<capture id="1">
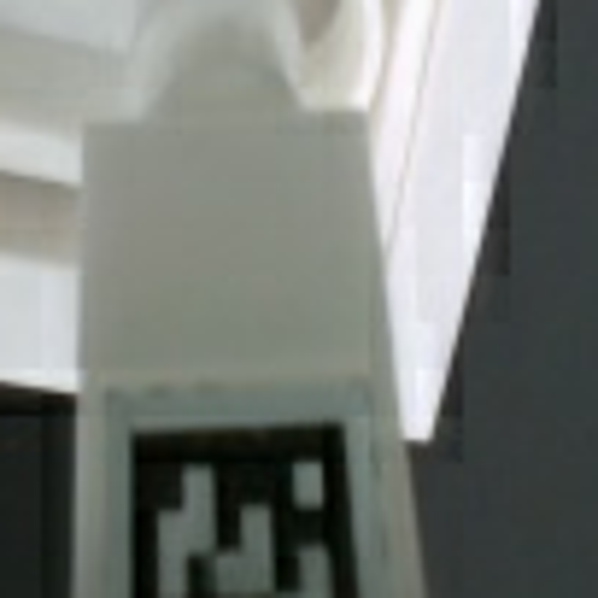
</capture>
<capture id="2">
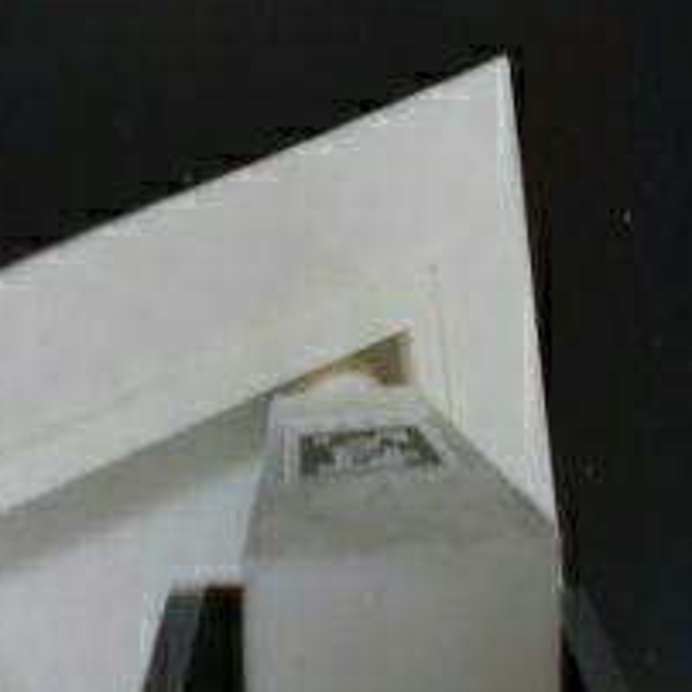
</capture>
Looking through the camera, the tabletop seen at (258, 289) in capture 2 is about 114 mm away.
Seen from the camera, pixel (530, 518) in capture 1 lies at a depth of 295 mm.
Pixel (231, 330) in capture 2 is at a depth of 115 mm.
